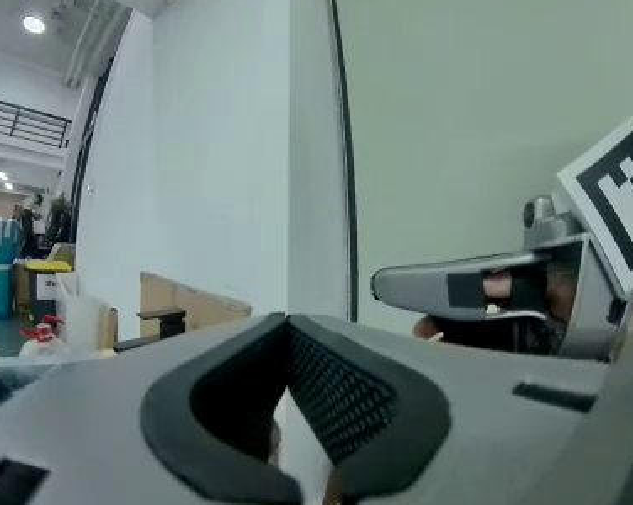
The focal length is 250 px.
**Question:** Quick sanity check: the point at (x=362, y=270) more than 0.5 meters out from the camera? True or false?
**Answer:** True.

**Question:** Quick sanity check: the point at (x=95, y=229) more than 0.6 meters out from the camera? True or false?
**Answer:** True.

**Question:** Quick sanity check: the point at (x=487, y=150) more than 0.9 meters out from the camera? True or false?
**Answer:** False.

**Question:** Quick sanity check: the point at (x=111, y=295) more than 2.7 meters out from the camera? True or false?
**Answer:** False.

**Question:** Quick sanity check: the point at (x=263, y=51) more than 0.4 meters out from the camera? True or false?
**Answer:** True.

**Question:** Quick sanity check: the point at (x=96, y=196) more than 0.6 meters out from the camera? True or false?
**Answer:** True.

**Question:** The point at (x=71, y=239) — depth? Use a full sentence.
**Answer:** The depth of the point at (x=71, y=239) is 3.073 meters.

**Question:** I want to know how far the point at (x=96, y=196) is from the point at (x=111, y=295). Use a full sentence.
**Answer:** The distance from the point at (x=96, y=196) to the point at (x=111, y=295) is 0.863 meters.

